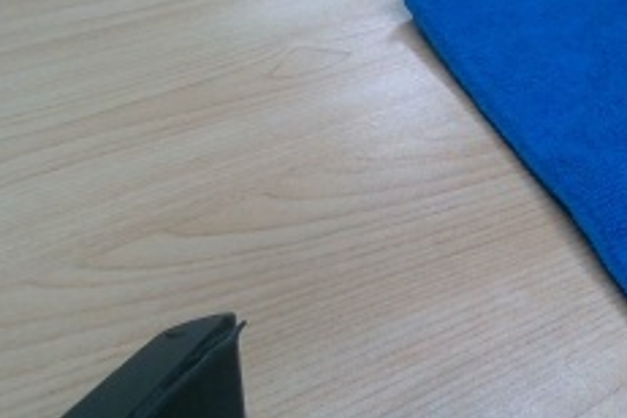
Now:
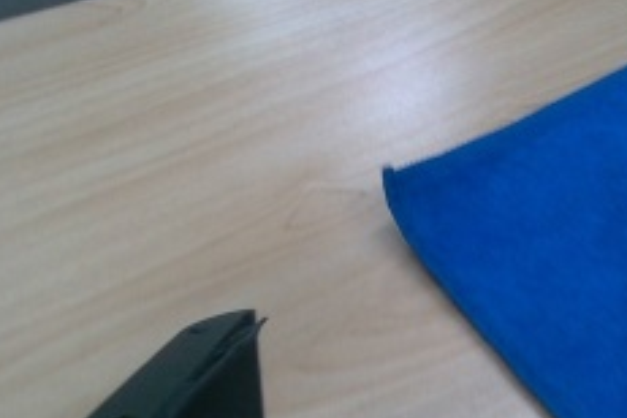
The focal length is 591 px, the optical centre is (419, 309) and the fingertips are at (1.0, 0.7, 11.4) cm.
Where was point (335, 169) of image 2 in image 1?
[323, 31]
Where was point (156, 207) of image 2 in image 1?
[138, 49]
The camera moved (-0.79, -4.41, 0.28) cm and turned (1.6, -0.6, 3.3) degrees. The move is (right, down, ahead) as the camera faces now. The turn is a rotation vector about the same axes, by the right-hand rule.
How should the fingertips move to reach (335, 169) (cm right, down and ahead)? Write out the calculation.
In image 1: (323, 31)
Lens distortion: small
Corrected for the turn = (323, 31) rotated by (-1.6, 0.6, -3.3) degrees = (315, 57)
Shift in y = 57 - 169 = -112 px
Pixels from centre = 57 - 309 = -252 px
Depth = (focal length × move down - pixels from centre × move ahead) / shift = (591 × (-4.41) - (-252) × 0.28) / (-112) = (-2606.31 - (-70.56)) / (-112) = -2535.75 / (-112) = 22.6 cm
Right of the camera = (x - centre x) × depth / focal length = (335 - 419) × 22.6 / 591 = -3.2 cm
Down from the camera = (y - centre y) × depth / focal length = (169 - 309) × 22.6 / 591 = -5.4 cm
Offset = (right, down, depth) - fingertips = (-3.2, -5.4, 22.6) - (1.0, 0.7, 11.4) = (-4.2, -6.1, 11.2) cm
Between the fingers? no
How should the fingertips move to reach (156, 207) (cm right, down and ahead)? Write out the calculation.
In image 1: (138, 49)
Lens distortion: small
Corrected for the turn = (138, 49) rotated by (-1.6, 0.6, -3.3) degrees = (135, 86)
Shift in y = 86 - 207 = -121 px
Pixels from centre = 86 - 309 = -223 px
Depth = (focal length × move down - pixels from centre × move ahead) / shift = (591 × (-4.41) - (-223) × 0.28) / (-121) = (-2606.31 - (-62.44)) / (-121) = -2543.87 / (-121) = 21.0 cm
Right of the camera = (x - centre x) × depth / focal length = (156 - 419) × 21.0 / 591 = -9.3 cm
Down from the camera = (y - centre y) × depth / focal length = (207 - 309) × 21.0 / 591 = -3.6 cm
Offset = (right, down, depth) - fingertips = (-9.3, -3.6, 21.0) - (1.0, 0.7, 11.4) = (-10.3, -4.3, 9.6) cm
Between the fingers? no
